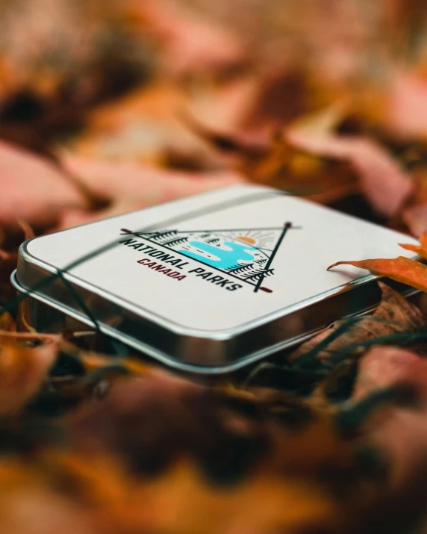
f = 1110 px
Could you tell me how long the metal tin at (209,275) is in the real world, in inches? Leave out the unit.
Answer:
4.2
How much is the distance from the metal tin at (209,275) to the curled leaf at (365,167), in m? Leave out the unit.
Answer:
0.129
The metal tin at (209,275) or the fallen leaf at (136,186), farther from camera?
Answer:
fallen leaf
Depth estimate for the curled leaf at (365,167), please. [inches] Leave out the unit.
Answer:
16.1
